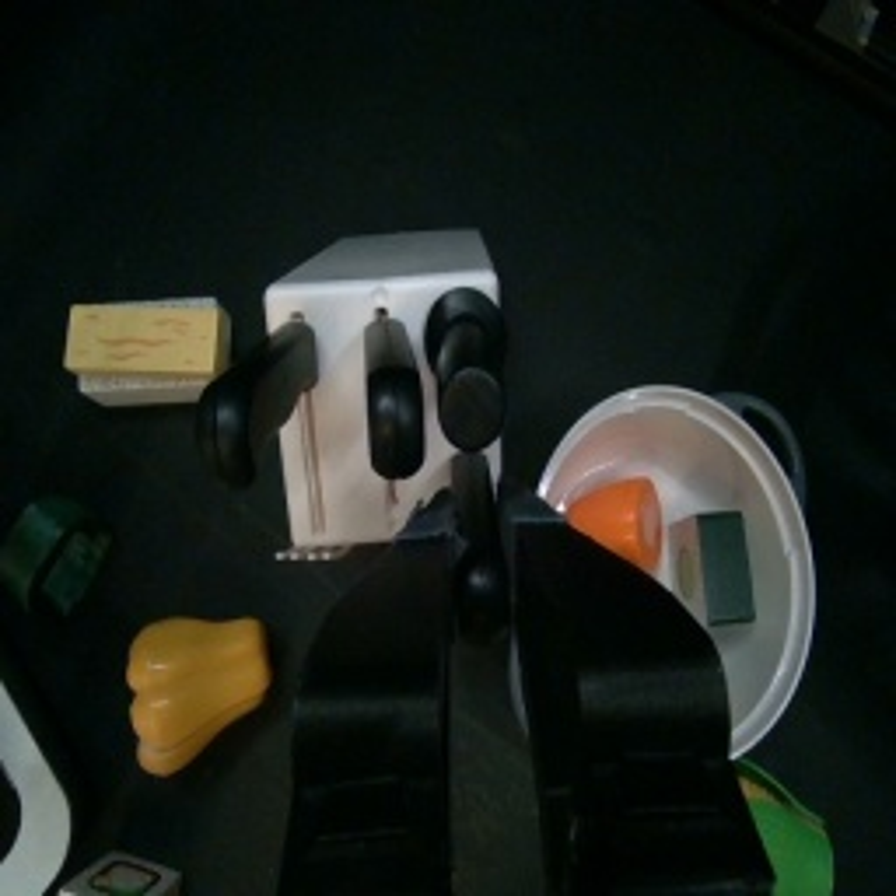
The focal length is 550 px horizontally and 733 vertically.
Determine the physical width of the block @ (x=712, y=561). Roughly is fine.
About 4 centimetres across.
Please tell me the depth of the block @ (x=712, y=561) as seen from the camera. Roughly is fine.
Close to 25 centimetres.
